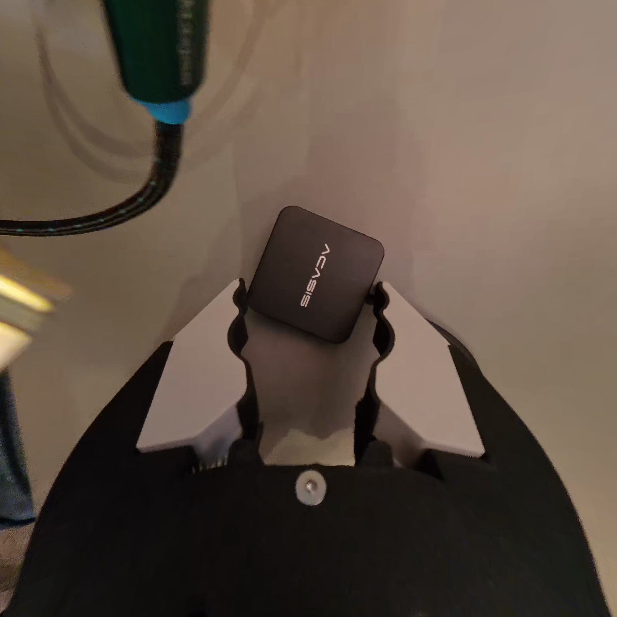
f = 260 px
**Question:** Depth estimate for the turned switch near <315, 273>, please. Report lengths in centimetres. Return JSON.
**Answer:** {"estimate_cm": 14.0}

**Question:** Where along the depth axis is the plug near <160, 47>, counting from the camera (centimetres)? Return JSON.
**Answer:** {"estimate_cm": 6.2}

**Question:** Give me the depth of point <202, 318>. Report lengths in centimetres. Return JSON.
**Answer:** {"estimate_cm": 10.1}

